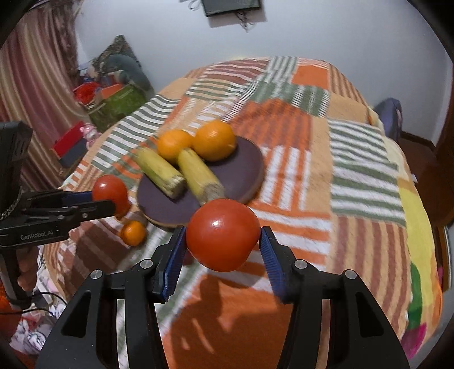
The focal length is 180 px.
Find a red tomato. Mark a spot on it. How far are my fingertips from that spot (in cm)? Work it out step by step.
Where the fingertips would meet: at (223, 236), depth ~ 12.9 cm
Red tomato: at (223, 232), depth ~ 9.9 cm
Forward = object depth - fingertip depth = 9.9 - 12.9 = -3.0 cm
Right of the fingertips ~ 0.0 cm
Down from the fingertips ~ -1.1 cm
Distance = sqrt(forward**2 + right**2 + down**2) = sqrt((-3.0)**2 + 0.0**2 + (-1.1)**2) = 3.2 cm
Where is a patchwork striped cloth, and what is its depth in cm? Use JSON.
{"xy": [338, 196], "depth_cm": 18.8}
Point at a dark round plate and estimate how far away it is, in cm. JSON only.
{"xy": [241, 172], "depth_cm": 24.0}
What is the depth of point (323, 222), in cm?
16.5
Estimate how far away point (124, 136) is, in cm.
39.5
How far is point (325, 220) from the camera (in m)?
0.165
